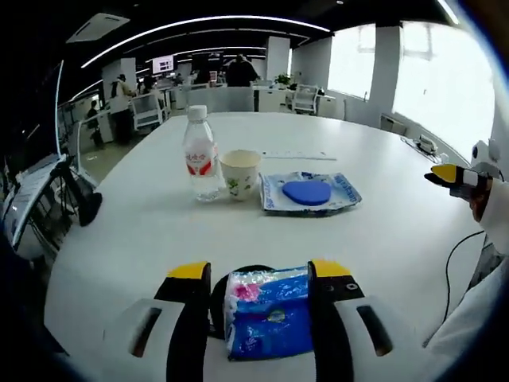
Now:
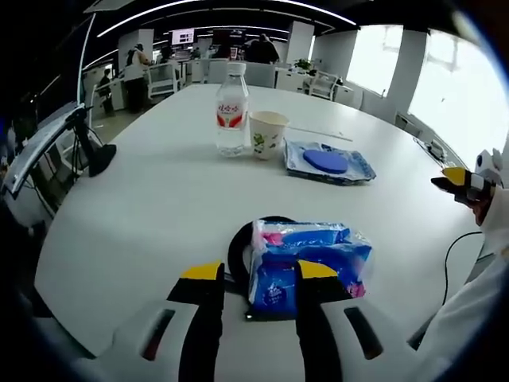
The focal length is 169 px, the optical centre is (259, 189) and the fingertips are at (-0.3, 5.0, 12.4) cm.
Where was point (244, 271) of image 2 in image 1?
[223, 321]
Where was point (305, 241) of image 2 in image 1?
[280, 291]
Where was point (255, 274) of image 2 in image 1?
[231, 327]
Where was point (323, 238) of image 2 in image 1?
[298, 285]
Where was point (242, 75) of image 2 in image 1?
[204, 119]
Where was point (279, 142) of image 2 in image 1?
[253, 181]
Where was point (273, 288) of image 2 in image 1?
[249, 338]
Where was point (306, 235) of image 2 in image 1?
[282, 284]
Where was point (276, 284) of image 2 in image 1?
[251, 334]
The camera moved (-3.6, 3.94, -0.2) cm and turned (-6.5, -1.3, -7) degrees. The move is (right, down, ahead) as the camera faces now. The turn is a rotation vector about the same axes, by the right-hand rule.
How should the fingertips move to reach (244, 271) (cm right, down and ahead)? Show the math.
In image 1: (223, 321)
Lens distortion: too large to triangulate
Estimated depth ≈ 16.0 cm
Right of the camera ≈ -1.5 cm
Down from the camera ≈ 8.6 cm
From the fingertips = (right, down, depth) − fingertips = (-1.5, 8.6, 16.0) − (-0.3, 5.0, 12.4) = (-1.2, 3.6, 3.6) cm
Between the fingers? no
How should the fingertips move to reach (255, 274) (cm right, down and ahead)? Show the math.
In image 1: (231, 327)
Lens distortion: too large to triangulate
Estimated depth ≈ 13.6 cm
Right of the camera ≈ -0.3 cm
Down from the camera ≈ 7.6 cm
From the fingertips = (right, down, depth) − fingertips = (-0.3, 7.6, 13.6) − (-0.3, 5.0, 12.4) = (0.0, 2.6, 1.2) cm
Between the fingers? no
